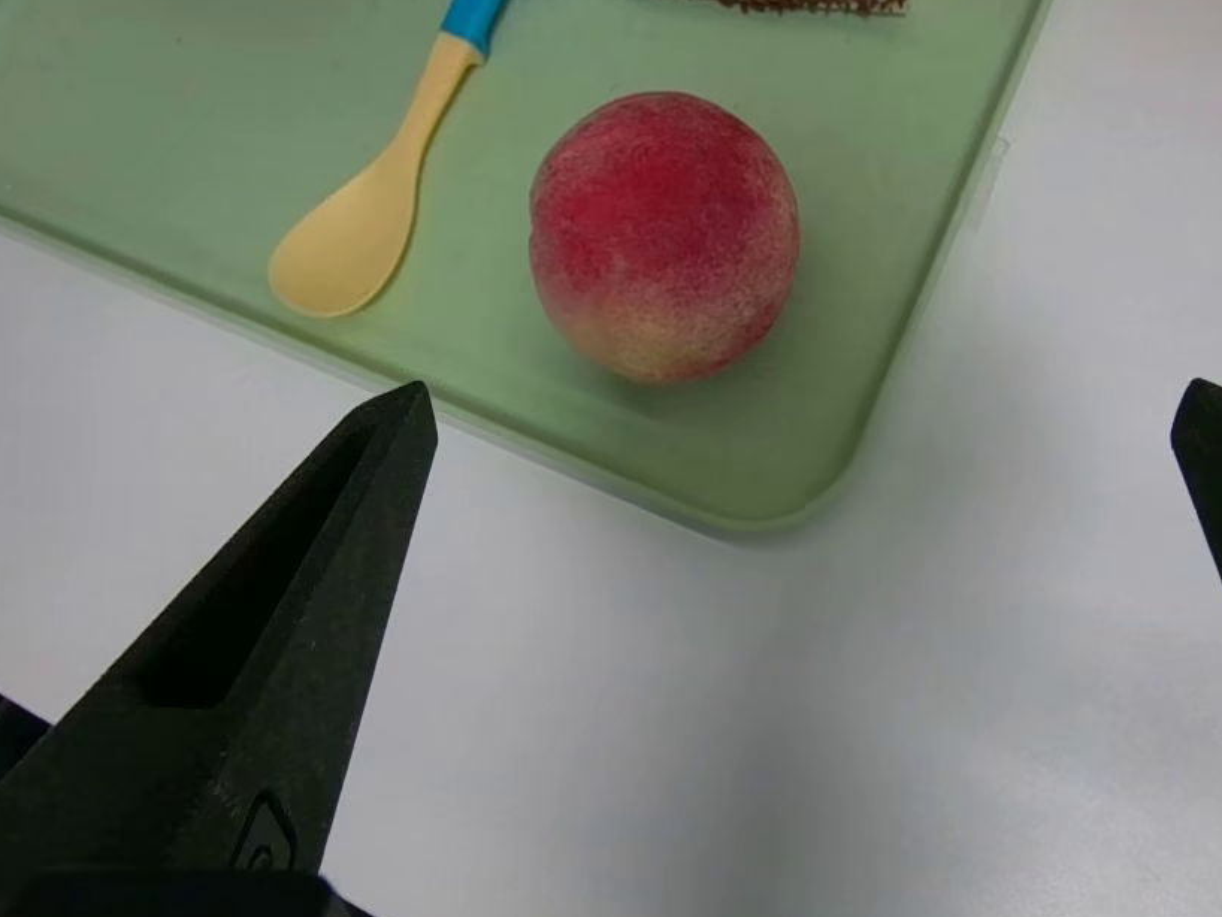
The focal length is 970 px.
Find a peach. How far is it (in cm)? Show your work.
Position in the image: (662, 230)
Edge pixels: (664, 91), (664, 383)
Size in the image = 383 - 91 = 292 px
Actual size ~ 7.3 cm
Distance = focal length * actual size / size in the image = 970 * 7.3 / 292 = 24.2 cm
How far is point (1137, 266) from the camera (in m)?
0.275
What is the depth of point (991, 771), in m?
0.257
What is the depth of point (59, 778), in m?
0.067
